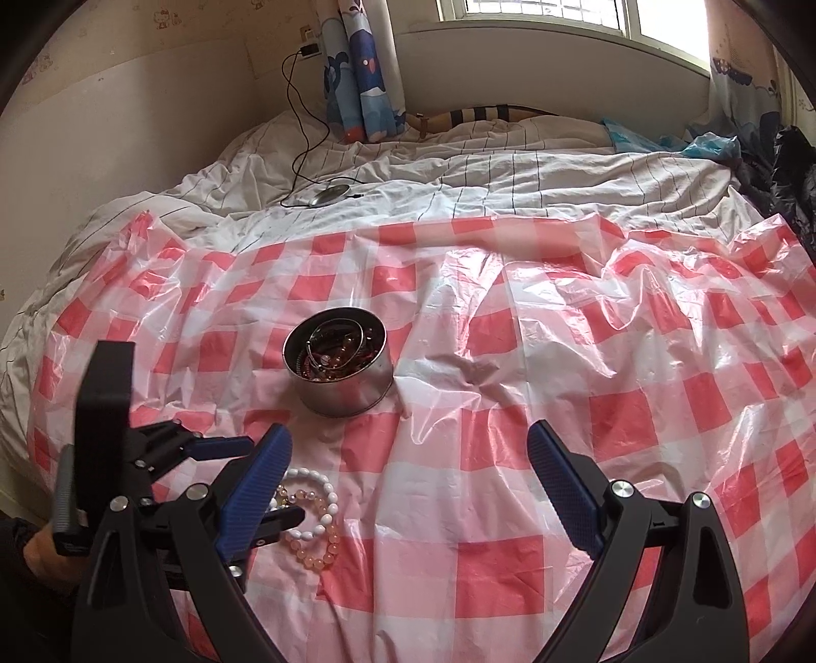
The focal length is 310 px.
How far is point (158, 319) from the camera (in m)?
0.374
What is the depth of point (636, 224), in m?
0.405
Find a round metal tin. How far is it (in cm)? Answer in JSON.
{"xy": [345, 393], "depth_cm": 25.2}
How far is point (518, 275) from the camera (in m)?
0.356
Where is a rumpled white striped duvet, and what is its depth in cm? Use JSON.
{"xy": [510, 179], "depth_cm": 57.2}
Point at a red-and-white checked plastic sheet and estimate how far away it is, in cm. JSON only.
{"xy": [587, 357], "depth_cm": 24.3}
